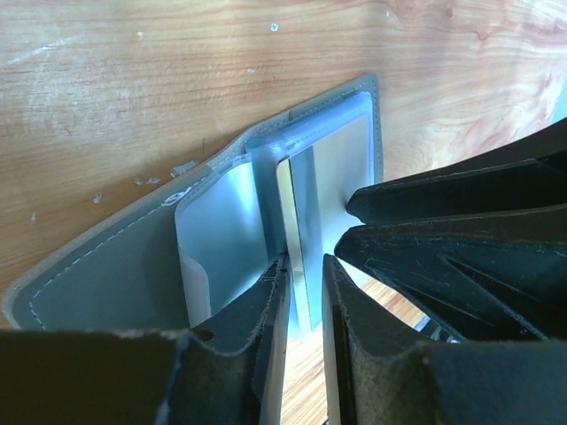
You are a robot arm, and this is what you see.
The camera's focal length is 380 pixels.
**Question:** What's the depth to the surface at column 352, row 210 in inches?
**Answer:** Approx. 6.4 inches.

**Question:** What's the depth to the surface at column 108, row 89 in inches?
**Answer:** Approx. 3.8 inches.

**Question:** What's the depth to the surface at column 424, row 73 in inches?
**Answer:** Approx. 8.1 inches.

